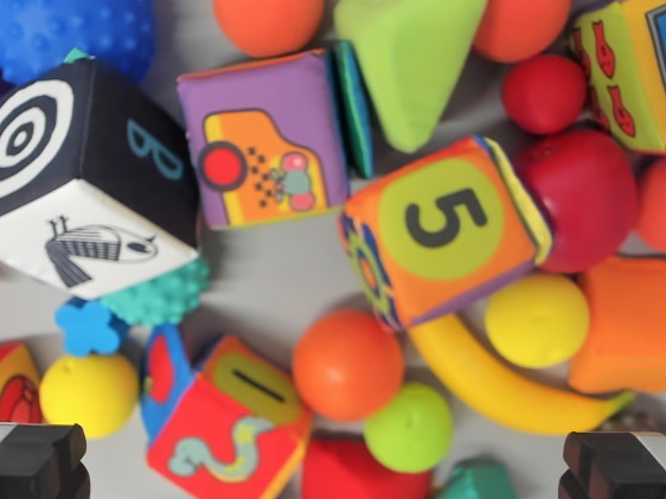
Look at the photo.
Scanning the picture left to right like English text, which would you reach first, the snake block seen at x=230, y=445 or the green ball seen at x=409, y=435? -> the snake block
If the snake block seen at x=230, y=445 were pushed straight toward the orange ball seen at x=348, y=364, which way would it move from the camera's view, right or left? -> right
